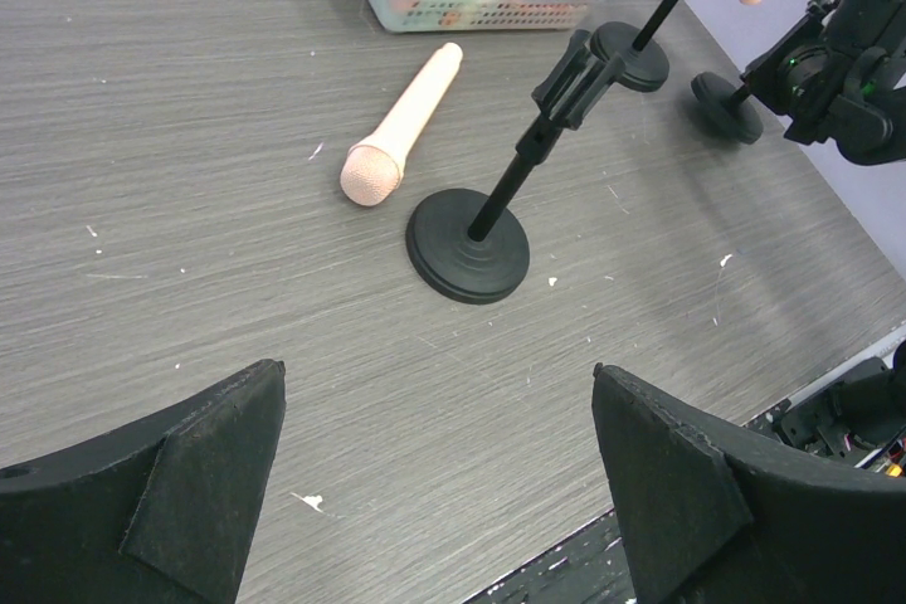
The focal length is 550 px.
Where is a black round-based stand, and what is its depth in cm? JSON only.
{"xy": [726, 107], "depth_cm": 68.3}
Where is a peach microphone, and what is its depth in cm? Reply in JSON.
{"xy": [370, 179], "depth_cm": 43.8}
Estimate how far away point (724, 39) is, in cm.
82.1
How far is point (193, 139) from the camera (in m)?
0.443
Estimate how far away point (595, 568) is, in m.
0.393
